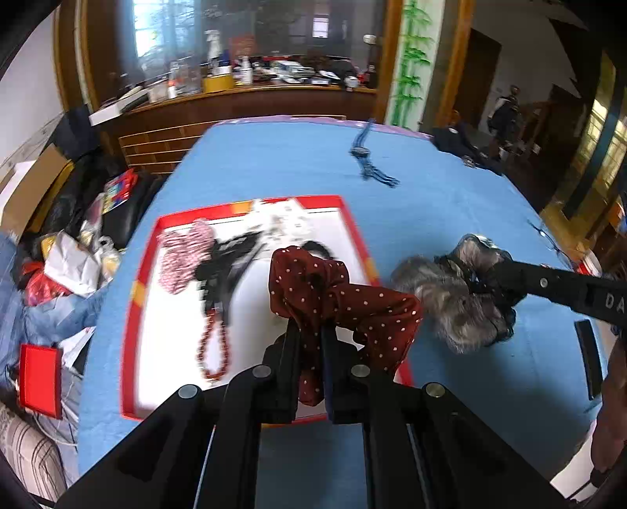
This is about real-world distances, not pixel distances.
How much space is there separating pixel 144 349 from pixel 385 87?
92.1 cm

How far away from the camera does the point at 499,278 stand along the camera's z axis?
127 mm

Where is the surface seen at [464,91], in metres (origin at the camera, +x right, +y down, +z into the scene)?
(2.778, -3.104, 2.860)

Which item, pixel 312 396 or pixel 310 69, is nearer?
pixel 312 396

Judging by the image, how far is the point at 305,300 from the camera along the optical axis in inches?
4.37

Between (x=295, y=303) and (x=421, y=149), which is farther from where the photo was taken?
(x=421, y=149)

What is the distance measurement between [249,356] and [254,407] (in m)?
0.159

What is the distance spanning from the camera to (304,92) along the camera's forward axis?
642 millimetres

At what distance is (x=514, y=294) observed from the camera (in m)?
0.118

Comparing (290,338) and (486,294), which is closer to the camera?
(290,338)

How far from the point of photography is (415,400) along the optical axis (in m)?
0.065

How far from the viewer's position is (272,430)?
0.564 ft

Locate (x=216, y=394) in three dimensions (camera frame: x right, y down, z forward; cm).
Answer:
(-3.2, 4.5, 6.9)

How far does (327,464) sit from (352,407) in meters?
0.157

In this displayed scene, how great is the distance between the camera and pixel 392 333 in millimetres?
104

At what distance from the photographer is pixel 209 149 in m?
0.470

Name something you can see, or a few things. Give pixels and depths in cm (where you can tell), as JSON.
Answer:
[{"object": "red bead bracelet", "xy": [212, 352]}, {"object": "red-rimmed white tray", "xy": [348, 219], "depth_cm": 30.4}, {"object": "red-and-white patterned hair tie", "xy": [182, 255]}, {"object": "black hair clip", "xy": [226, 262], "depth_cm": 24.5}]

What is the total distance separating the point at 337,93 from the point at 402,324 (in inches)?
31.75
